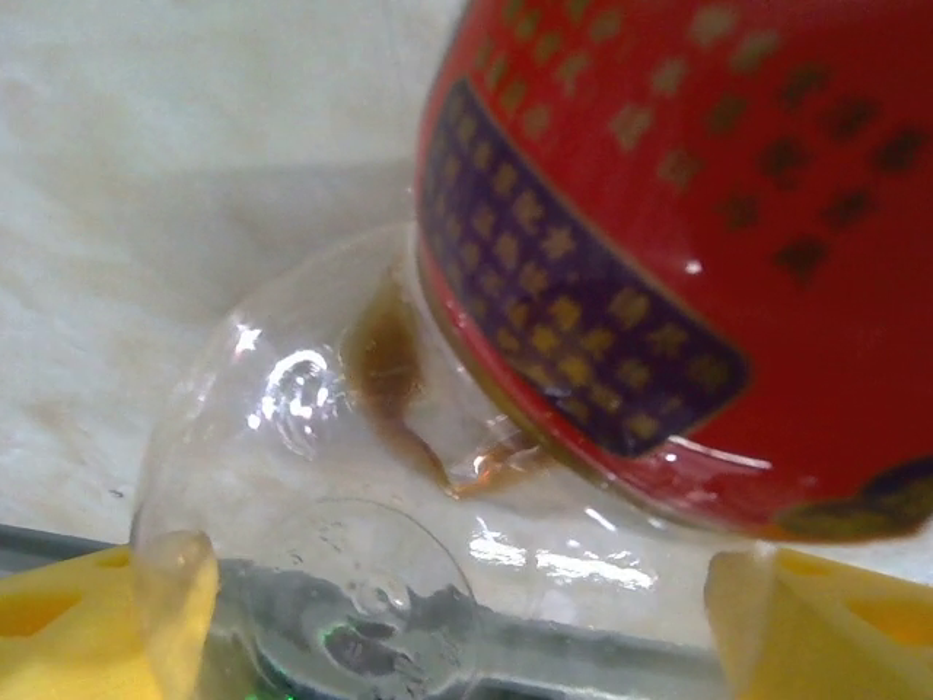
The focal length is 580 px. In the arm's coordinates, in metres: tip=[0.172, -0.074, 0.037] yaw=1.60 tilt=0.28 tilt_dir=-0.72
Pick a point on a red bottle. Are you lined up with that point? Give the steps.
Red bottle: at (642, 219)
Going straight down, the gripper lands at: (483, 467)
Error right in the picture ≈ 0.018 m
Error up in the picture ≈ 0.058 m
Picture right, in the arm's axes = (cos(yaw), sin(yaw)) = (cos(1.60), sin(1.60)) = (-0.029, 1.000)
Picture up, in the arm's axes = (-sin(yaw), cos(yaw)) = (-1.000, -0.029)
Move = error right * picture right + error up * picture up = 0.018 * (-0.029, 1.000) + 0.058 * (-1.000, -0.029) = (-0.059, 0.016) m
Target = tip + move = (0.172, -0.074) + (-0.059, 0.016) = (0.113, -0.058) m
Length of the move = sqrt((-0.059)^2 + 0.016^2) = 0.061 m
Lined up (within 0.02 m)? 0.061 >= 0.02, so no
